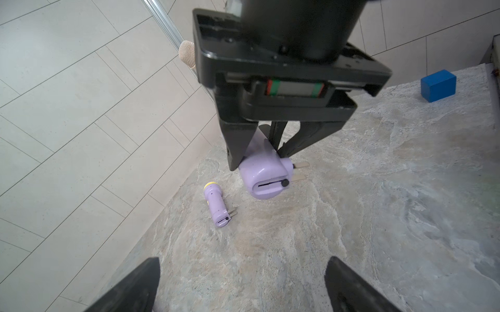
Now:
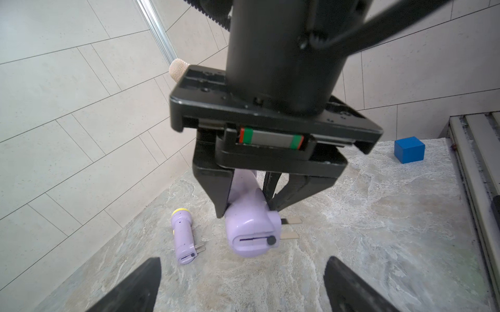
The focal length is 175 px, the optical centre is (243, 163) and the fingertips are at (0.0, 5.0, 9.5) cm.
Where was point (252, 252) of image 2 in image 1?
[269, 195]
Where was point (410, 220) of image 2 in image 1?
[434, 158]
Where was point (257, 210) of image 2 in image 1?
[272, 159]
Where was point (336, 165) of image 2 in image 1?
[348, 109]
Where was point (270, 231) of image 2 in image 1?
[284, 175]
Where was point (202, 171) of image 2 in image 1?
[231, 126]
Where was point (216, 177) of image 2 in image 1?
[243, 131]
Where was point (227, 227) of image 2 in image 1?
[245, 177]
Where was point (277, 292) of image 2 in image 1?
[303, 237]
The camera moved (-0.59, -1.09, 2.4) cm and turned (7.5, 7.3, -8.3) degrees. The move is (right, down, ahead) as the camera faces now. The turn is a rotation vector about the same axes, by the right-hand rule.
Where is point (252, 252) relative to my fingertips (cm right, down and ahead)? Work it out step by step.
Match in image 1: (269, 195)
Lens distortion: small, but non-square pixels can throw off triangulation
Estimated depth ≈ 12.8 cm
Right of the camera ≈ 0.7 cm
Down from the camera ≈ 6.1 cm
Offset = (right, down, depth) − fingertips = (0.7, 6.1, 12.8) − (0.0, 5.0, 9.5) = (0.7, 1.1, 3.3) cm
If I closed now, would that point be between the fingertips? no
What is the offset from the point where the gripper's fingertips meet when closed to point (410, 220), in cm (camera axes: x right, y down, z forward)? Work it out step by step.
Match in image 1: (434, 158)
Lens distortion: small
Corrected for the turn = (434, 158) rotated by (-7.5, -7.3, 8.3) degrees = (390, 204)
Parallax in x = 390 − 410 = -20 px
Pixels from centre = 390 − 243 = 147 px
Depth = (focal length × move right − pixels from centre × move ahead) ÷ parallax = (175 × (-0.59) − 147 × 2.4) ÷ (-20) = (-103.25 − 352.8) ÷ (-20) = -456.05 ÷ (-20) = 22.8 cm
Right of the camera ≈ 21.9 cm
Down from the camera ≈ 7.0 cm
Offset = (right, down, depth) − fingertips = (21.9, 7.0, 22.8) − (0.0, 5.0, 9.5) = (21.9, 2.0, 13.3) cm
If I closed now, would that point be between the fingertips? no
